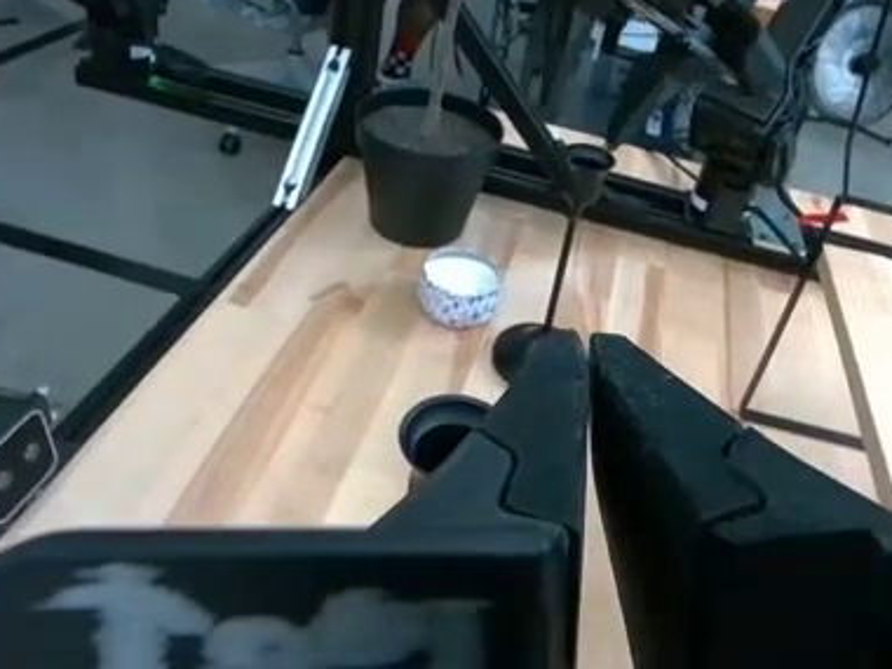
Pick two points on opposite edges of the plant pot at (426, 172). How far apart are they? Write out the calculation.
Real span ≈ 9.8 cm
Opposite edges: (365, 169), (489, 169)
Span in the image = 489 − 365 = 124 px
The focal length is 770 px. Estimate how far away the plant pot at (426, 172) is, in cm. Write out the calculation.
Depth = focal length × real span ÷ span in the image = 770 × 9.8 ÷ 124 = 60.9 cm
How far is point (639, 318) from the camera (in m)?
0.61
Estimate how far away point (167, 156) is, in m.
2.19
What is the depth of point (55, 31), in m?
2.69
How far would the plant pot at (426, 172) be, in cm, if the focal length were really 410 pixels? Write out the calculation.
Depth = focal length × real span ÷ span in the image = 410 × 9.8 ÷ 124 = 32.4 cm
